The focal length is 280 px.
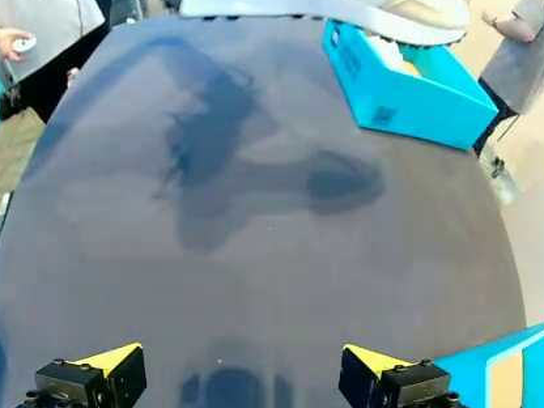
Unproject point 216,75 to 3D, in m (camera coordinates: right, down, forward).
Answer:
(-0.109, -0.277, 0.533)

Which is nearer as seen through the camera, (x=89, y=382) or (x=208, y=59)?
(x=89, y=382)

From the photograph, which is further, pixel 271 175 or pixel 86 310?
pixel 271 175

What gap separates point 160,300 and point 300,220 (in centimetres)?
20.9

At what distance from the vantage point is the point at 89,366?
6.0cm

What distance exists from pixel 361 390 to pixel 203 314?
0.24 metres

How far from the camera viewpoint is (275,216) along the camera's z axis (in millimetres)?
370

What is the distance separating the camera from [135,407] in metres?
0.22

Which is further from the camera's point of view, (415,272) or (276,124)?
(276,124)

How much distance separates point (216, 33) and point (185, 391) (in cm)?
80.6

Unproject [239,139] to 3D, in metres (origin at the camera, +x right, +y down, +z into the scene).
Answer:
(-0.050, -0.106, 0.437)

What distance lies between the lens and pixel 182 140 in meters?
0.43

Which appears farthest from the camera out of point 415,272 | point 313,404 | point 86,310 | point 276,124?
point 276,124

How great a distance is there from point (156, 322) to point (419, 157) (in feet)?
1.70

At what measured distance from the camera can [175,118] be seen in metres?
0.45

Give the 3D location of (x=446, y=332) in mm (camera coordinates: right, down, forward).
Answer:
(262, 171, 311)

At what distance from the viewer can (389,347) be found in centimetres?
29.5

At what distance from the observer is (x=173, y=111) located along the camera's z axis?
46.2cm

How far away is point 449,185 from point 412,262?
20.8 cm

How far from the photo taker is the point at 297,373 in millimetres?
270

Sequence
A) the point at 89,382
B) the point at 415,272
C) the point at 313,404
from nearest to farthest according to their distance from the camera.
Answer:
1. the point at 89,382
2. the point at 313,404
3. the point at 415,272

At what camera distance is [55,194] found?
353mm

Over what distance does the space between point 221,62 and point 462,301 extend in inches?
25.92
